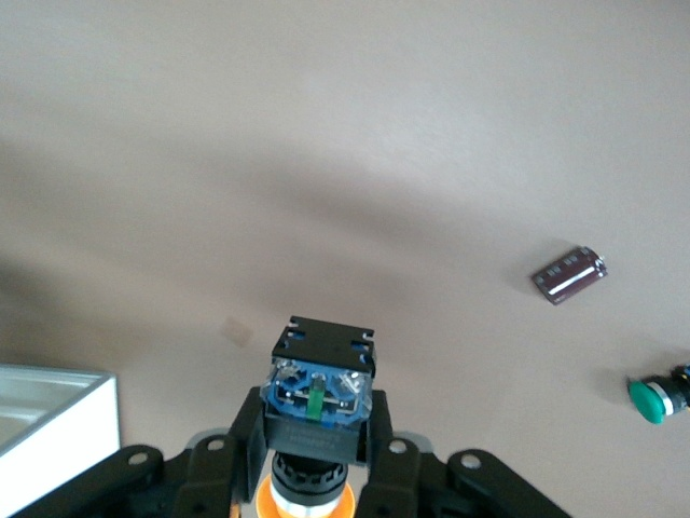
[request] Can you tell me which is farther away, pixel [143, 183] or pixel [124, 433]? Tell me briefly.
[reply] Looks like pixel [124, 433].
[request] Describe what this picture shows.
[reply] A black gripper holds a switch-like part with a clear blue section and an orange base over a pale surface, where a dark cylindrical component, a green-capped button and part of a white box-like object can also be seen.
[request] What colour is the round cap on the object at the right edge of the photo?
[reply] The round cap is green.
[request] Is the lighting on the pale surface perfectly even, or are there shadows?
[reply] The lighting is uneven, with soft, blurry shadows falling across the surface.
